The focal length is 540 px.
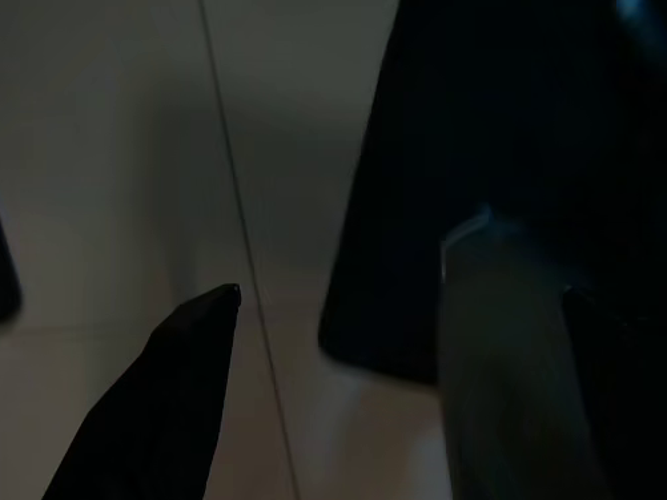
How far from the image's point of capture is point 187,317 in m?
0.092

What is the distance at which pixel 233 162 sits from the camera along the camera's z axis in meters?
0.596

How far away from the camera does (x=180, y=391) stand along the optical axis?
0.079 metres

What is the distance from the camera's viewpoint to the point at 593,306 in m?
0.097

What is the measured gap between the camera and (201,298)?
0.339 feet
